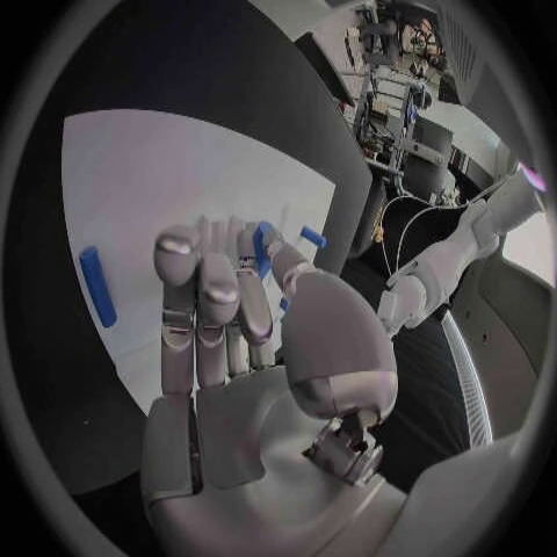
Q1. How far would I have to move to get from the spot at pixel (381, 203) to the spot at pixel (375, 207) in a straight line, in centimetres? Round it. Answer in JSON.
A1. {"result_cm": 18}

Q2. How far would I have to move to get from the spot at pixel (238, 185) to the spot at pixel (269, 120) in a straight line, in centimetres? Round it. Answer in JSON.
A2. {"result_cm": 7}

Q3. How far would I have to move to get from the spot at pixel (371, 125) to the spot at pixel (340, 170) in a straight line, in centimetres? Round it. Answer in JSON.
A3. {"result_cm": 119}

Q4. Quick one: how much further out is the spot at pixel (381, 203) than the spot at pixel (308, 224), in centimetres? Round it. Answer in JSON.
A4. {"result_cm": 99}

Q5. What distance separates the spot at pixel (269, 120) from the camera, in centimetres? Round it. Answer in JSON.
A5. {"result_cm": 13}

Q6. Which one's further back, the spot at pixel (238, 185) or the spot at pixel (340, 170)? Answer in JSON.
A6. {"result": "spot at pixel (340, 170)"}

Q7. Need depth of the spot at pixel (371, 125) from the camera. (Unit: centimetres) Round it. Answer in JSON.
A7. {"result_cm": 88}

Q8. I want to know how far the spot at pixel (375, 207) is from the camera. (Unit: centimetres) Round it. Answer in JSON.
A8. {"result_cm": 118}

